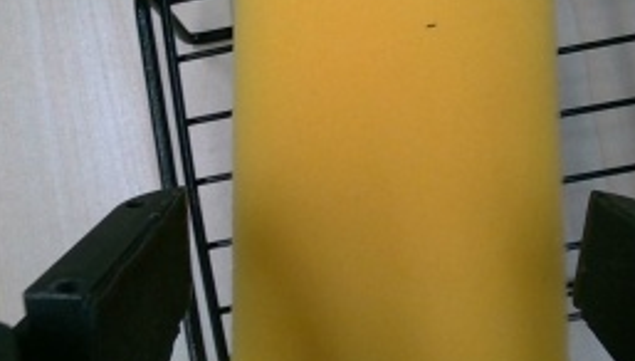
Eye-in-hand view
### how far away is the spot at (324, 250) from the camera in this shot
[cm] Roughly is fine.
11

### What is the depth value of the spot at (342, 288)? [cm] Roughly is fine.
11

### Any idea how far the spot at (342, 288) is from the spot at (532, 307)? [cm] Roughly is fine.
4

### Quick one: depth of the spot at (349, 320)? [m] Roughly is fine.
0.11

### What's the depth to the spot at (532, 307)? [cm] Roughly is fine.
10

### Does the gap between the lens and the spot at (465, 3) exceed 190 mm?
no

